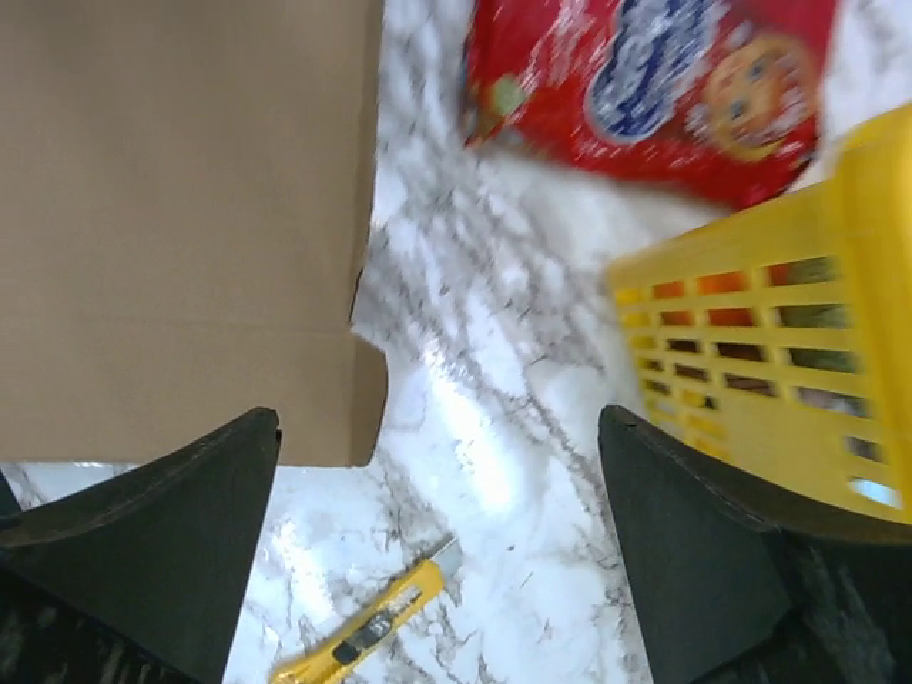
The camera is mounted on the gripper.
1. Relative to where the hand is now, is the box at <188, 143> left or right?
Left
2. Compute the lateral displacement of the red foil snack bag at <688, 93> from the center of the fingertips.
Right by 14.2 cm
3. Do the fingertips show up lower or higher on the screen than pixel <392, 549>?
Higher
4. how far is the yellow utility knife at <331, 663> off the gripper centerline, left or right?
Left by 7.6 cm
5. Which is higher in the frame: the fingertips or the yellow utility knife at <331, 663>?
The fingertips
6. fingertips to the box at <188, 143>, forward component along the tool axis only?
14.9 cm
